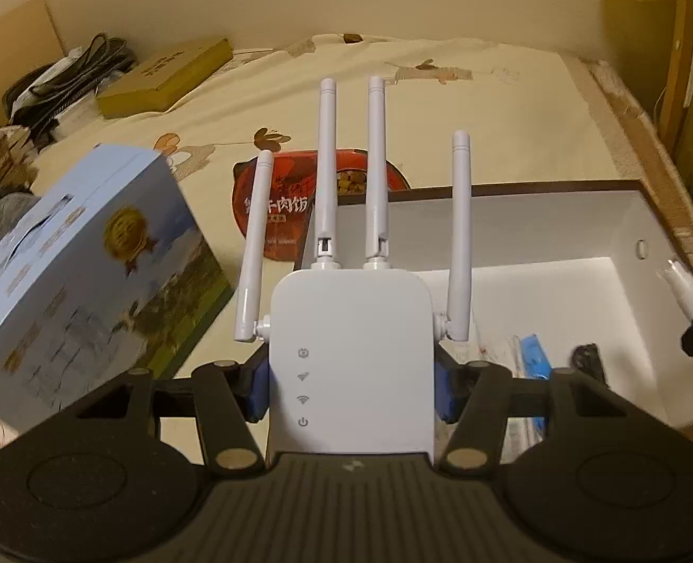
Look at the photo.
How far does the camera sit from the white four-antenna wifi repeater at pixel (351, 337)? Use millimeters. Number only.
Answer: 125
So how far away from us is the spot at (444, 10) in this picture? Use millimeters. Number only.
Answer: 799
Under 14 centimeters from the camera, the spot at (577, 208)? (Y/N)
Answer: N
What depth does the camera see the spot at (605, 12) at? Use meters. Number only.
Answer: 0.631
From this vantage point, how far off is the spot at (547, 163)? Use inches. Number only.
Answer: 20.4
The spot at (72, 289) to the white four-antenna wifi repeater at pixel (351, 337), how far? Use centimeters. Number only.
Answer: 25.7
